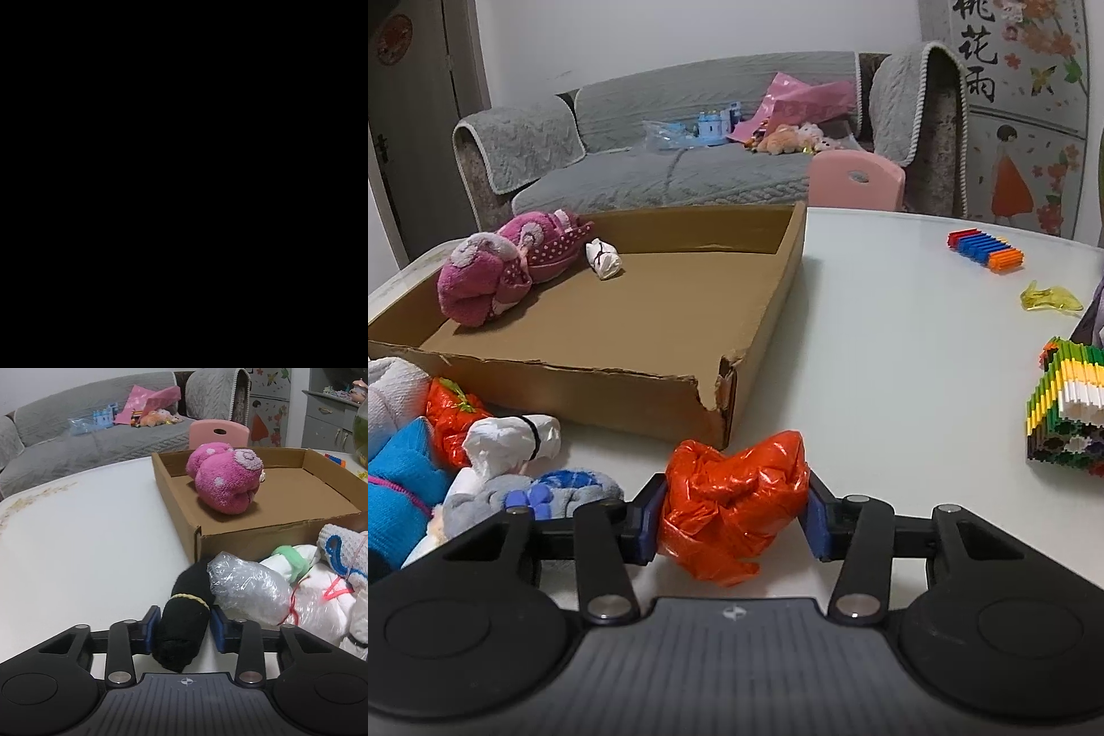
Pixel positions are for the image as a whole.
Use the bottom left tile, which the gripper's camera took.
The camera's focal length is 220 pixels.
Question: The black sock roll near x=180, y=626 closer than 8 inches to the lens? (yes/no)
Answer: yes

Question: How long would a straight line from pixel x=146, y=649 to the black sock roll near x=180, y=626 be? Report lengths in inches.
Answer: 0.9 inches

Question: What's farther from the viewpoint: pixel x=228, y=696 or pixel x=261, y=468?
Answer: pixel x=261, y=468

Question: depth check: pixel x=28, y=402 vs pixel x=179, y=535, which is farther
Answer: pixel x=28, y=402

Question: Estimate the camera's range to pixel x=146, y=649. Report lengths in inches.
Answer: 3.8 inches

